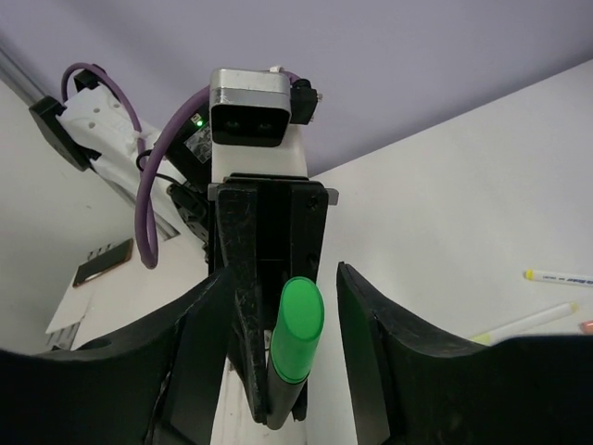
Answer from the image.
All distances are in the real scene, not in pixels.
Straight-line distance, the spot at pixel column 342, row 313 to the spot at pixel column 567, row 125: 60.3 centimetres.
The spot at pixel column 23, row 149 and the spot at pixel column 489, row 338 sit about 87.3 centimetres from each other.
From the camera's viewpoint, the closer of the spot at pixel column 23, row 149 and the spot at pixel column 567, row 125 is the spot at pixel column 567, row 125.
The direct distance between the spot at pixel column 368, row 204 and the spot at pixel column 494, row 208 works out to 19.5 centimetres.
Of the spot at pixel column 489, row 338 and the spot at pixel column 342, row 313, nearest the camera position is the spot at pixel column 342, row 313.
